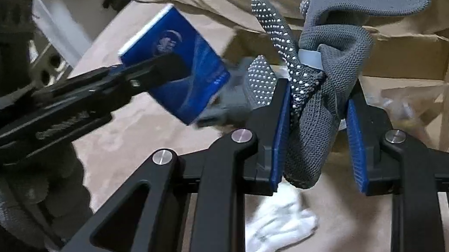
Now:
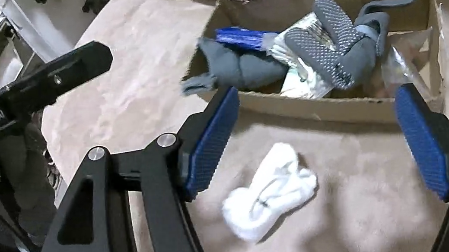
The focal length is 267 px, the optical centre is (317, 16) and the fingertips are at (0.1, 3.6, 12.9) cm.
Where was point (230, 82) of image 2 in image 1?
[242, 114]
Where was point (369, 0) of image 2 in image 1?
[387, 48]
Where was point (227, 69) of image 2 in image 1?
[239, 101]
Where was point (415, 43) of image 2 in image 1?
[429, 96]
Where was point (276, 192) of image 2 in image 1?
[275, 230]
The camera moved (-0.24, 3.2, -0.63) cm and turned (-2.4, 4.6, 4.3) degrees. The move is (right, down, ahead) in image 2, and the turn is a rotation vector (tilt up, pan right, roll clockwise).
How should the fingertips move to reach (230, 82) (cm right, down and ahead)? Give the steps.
Match in image 1: (242, 114)
Lens distortion: too large to triangulate
Depth ≈ 24.6 cm
Right of the camera ≈ -8.5 cm
Down from the camera ≈ 6.4 cm
Offset = (right, down, depth) - fingertips = (-8.5, 6.4, 24.6) - (0.1, 3.6, 12.9) = (-8.6, 2.8, 11.7) cm
Between the fingers? no
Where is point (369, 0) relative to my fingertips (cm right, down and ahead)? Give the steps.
Match in image 1: (387, 48)
Lens distortion: small
With the camera's turn undone = (387, 48) rotated by (2.4, -4.6, -4.3) degrees = (366, 32)
Parallax in y = 32 - 0 = 32 px
Pixels from centre = 32 - 16 = 16 px
Depth = (focal length · move down - pixels from centre · move ahead) / parallax = (267 · 3.2 - 16 · (-0.63)) / 32 = (854.4 - (-10.08)) / 32 = 864.48 / 32 = 27.0 cm
Right of the camera ≈ 5.4 cm
Down from the camera ≈ -1.7 cm
Offset = (right, down, depth) - fingertips = (5.4, -1.7, 27.0) - (0.1, 3.6, 12.9) = (5.3, -5.3, 14.1) cm
Between the fingers? no
